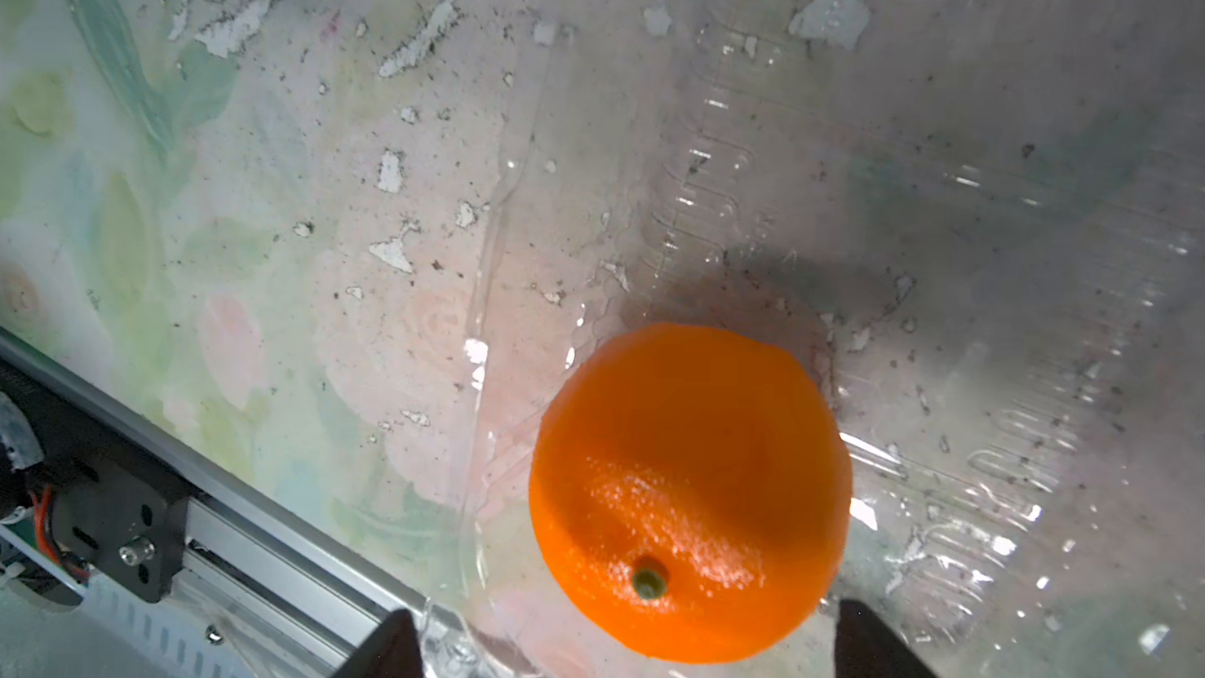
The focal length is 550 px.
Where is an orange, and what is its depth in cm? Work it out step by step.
Position in the image: (690, 471)
Edges: (531, 471), (847, 516)
Span in pixels = √((847 - 531)² + (516 - 471)²) = 319 px
True span ≈ 6.9 cm
Depth = focal length · true span / span in pixels = 550 · 6.9 / 319 = 11.9 cm
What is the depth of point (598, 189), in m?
0.156
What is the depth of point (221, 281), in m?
0.206
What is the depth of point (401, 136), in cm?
16.9
